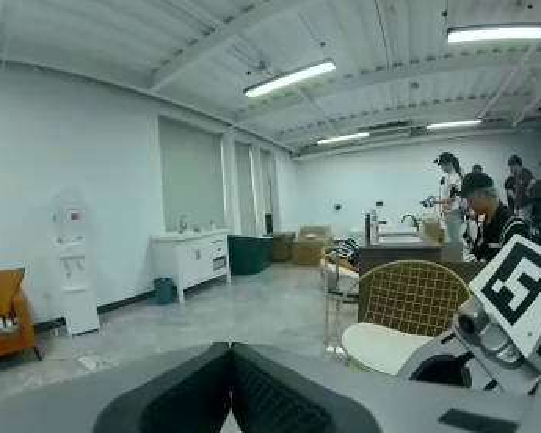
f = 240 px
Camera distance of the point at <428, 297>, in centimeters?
96.0 cm
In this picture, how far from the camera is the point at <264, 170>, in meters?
5.072 m
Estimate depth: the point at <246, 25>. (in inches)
72.3 in
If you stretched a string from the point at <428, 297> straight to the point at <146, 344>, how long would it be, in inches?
75.0 in
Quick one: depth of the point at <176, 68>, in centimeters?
228.4 cm
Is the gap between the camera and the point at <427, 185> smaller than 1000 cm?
Yes
